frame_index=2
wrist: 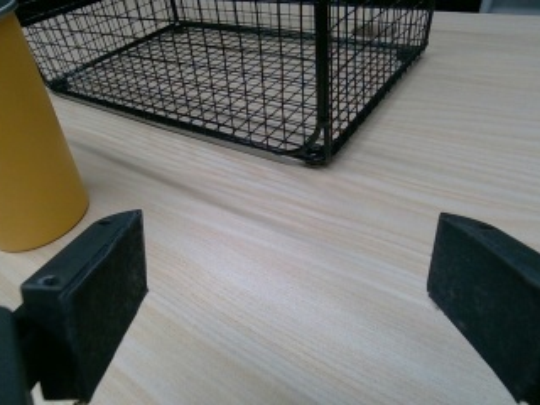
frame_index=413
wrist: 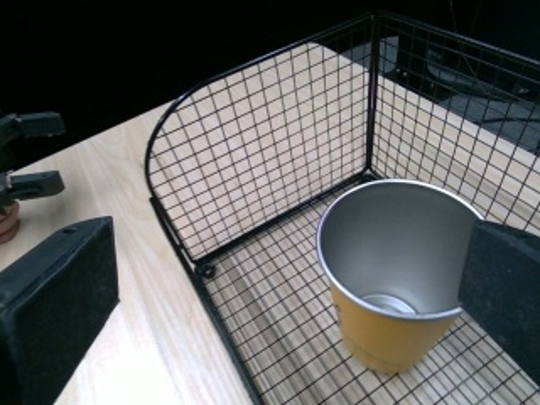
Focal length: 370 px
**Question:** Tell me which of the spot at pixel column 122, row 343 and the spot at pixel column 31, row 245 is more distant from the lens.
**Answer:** spot at pixel column 31, row 245

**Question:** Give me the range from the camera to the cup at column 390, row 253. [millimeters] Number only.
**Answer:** 262

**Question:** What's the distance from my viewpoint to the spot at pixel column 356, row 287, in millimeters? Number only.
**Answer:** 280

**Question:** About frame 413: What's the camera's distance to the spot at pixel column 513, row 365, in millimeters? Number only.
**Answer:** 248

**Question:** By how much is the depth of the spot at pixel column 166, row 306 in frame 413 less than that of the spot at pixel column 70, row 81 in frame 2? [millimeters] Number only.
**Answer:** 57

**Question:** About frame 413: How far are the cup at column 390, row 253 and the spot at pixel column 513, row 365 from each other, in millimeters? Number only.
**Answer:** 104

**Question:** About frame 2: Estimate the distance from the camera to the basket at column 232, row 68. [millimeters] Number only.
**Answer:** 357

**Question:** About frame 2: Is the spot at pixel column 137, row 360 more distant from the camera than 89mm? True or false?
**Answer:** true

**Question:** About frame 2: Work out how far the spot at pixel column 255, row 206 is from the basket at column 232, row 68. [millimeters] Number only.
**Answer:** 200

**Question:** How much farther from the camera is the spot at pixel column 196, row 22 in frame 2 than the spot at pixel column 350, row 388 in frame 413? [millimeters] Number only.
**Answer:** 229

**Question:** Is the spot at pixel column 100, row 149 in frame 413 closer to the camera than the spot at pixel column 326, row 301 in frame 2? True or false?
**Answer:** false

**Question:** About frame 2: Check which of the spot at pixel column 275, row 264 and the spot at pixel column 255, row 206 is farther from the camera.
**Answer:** spot at pixel column 255, row 206

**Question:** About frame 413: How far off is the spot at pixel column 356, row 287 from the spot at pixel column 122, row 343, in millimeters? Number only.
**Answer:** 196

